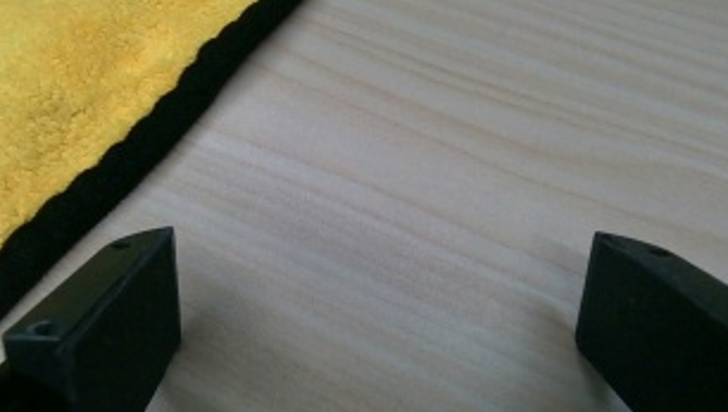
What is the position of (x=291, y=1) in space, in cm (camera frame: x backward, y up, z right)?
(-15.2, 6.0, -2.1)

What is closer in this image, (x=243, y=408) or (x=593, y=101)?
(x=243, y=408)

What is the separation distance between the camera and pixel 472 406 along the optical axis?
0.097 m

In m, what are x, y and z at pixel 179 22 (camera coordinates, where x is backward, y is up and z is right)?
(-0.142, 0.051, -0.051)

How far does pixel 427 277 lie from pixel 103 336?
6.7 cm

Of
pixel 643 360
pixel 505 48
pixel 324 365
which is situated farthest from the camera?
pixel 505 48

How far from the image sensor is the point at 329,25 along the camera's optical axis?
148mm

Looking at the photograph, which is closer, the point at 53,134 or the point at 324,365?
the point at 324,365

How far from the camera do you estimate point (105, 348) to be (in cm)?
6.1

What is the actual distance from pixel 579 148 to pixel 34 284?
12.8cm

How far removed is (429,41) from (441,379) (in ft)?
0.301

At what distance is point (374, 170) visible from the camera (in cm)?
12.3

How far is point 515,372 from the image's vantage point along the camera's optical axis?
0.101 meters

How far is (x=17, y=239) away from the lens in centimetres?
10.7

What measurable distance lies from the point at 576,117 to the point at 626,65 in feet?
0.085

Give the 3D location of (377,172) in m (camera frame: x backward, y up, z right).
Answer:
(-0.123, 0.008, 0.003)

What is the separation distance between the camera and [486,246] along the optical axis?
11.4cm

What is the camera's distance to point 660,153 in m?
0.130

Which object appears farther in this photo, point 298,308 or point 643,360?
point 298,308

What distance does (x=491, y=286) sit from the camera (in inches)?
4.32

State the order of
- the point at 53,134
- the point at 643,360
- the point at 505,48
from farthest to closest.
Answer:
the point at 505,48 → the point at 53,134 → the point at 643,360

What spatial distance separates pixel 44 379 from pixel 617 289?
0.079 m
